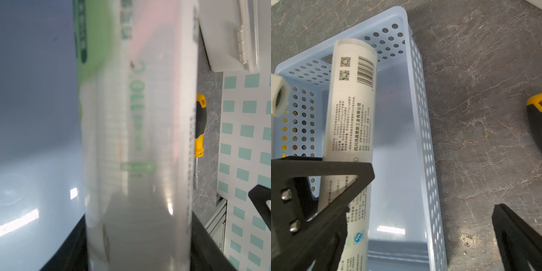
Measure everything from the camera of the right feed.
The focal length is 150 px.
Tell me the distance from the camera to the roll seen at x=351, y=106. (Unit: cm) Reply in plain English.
It's roughly 15.7 centimeters from the lens.
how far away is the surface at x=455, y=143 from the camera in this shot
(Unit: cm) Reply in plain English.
Somewhere near 22.2 centimeters.
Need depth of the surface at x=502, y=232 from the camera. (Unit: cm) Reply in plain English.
It's 8.4 centimeters away.
